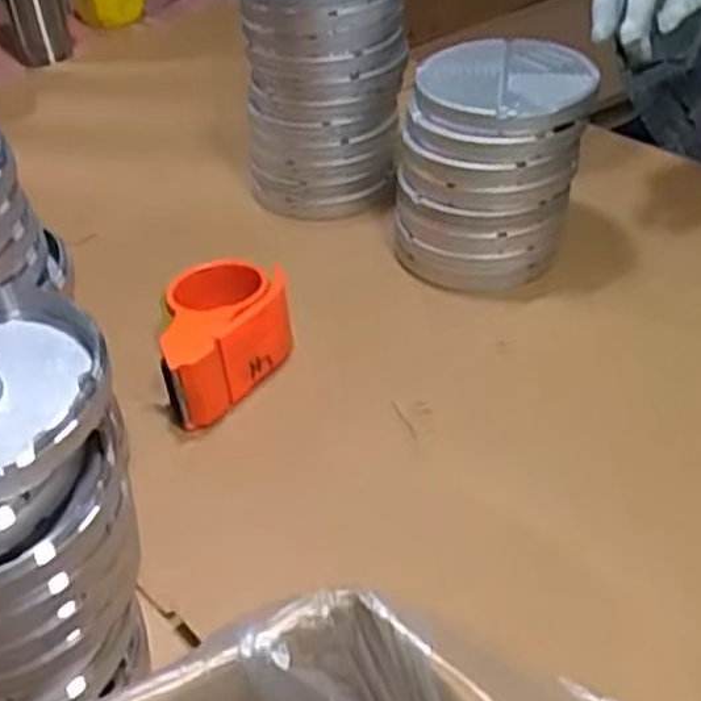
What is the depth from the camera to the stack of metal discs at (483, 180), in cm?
76.4
